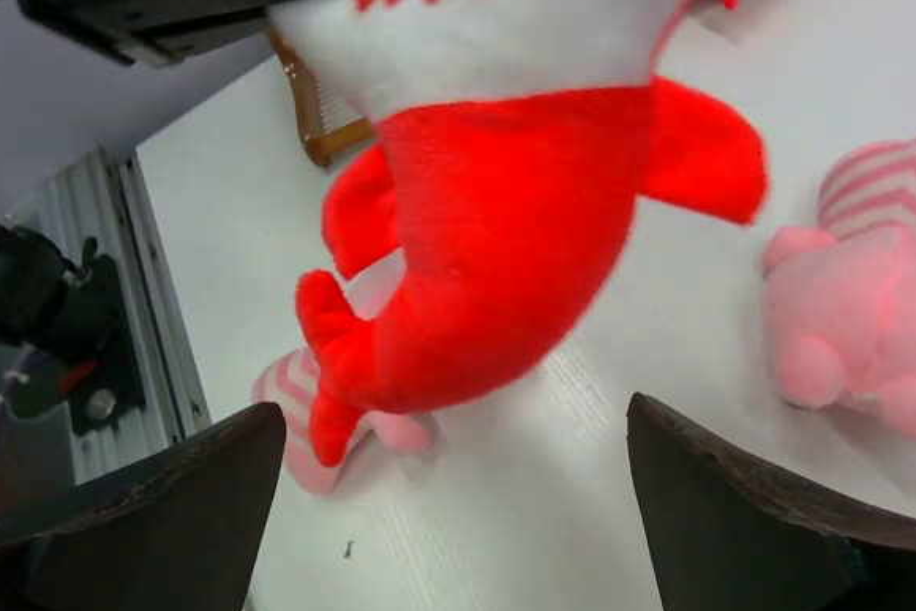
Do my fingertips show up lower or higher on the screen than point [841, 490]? higher
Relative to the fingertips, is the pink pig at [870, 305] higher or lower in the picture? higher
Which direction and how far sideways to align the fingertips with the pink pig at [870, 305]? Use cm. 20.6 cm right
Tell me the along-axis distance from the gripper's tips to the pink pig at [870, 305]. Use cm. 13.0 cm
